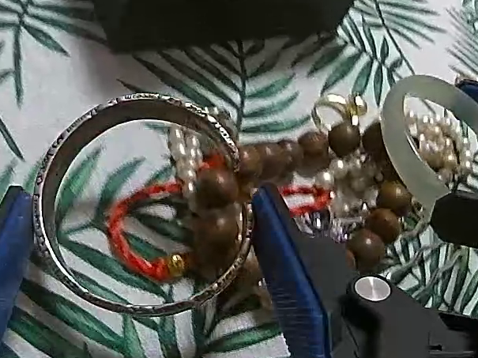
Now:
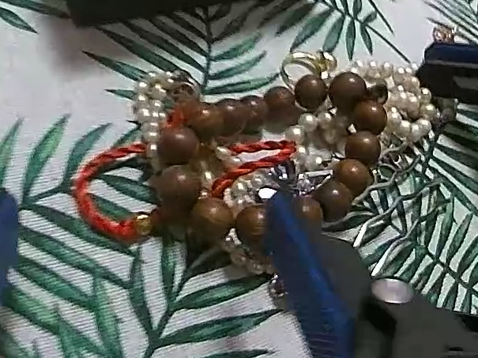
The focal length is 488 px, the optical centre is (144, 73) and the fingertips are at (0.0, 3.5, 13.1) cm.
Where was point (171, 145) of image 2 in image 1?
[210, 188]
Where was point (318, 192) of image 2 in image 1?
[352, 241]
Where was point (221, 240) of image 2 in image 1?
[253, 285]
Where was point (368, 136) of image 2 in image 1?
[399, 186]
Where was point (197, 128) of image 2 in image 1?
[237, 171]
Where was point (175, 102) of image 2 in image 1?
[211, 140]
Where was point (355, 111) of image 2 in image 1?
[384, 159]
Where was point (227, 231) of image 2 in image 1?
[259, 276]
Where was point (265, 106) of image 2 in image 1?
[300, 151]
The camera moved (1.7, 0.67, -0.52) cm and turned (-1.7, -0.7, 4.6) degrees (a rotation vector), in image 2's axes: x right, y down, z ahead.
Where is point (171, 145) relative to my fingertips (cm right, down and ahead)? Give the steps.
In image 1: (210, 188)
Lens distortion: small
With the camera's turn undone = (210, 188) rotated by (1.7, 0.7, -4.6) degrees = (224, 167)
Disparity in x = 224 - 171 = 53 px
Pixels from centre = 224 - 144 = 80 px
Depth = (focal length · move right - pixels from centre · move ahead) / disparity = (488 · 1.7 - 80 · (-0.52)) / 53 = (829.6 - (-41.6)) / 53 = 871.2 / 53 = 16.4 cm
Right of the camera = (x - centre x) · depth / focal length = (171 - 144) · 16.4 / 488 = 0.9 cm
Down from the camera = (y - centre y) · depth / focal length = (145 - 73) · 16.4 / 488 = 2.4 cm
Offset = (right, down, depth) - fingertips = (0.9, 2.4, 16.4) - (0.0, 3.5, 13.1) = (0.9, -1.1, 3.3) cm
Between the fingers? no
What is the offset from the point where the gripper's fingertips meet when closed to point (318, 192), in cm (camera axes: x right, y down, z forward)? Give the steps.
In image 1: (352, 241)
Lens distortion: too large to triangulate
Depth ≈ 14.8 cm
Right of the camera ≈ 5.7 cm
Down from the camera ≈ 3.9 cm
Offset = (right, down, depth) - fingertips = (5.7, 3.9, 14.8) - (0.0, 3.5, 13.1) = (5.7, 0.4, 1.7) cm
Between the fingers? no
